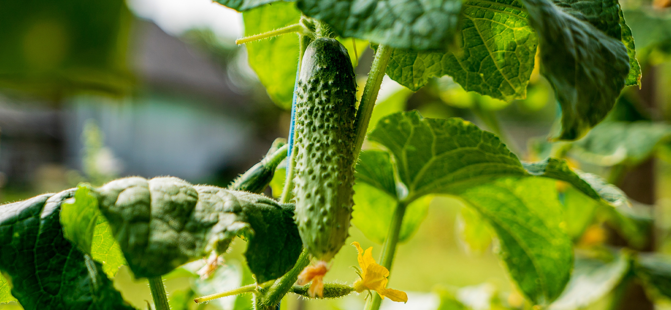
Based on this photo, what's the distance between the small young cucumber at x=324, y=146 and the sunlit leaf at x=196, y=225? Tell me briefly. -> Somewhere around 6.4 centimeters.
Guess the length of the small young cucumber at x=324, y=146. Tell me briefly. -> It comes to about 9.8 centimeters.
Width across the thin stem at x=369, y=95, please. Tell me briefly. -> Around 0.7 centimeters, I'd say.
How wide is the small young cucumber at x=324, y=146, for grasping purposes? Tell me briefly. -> 2.5 centimeters
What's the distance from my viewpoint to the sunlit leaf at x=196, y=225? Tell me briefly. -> Looks like 22.9 centimeters.
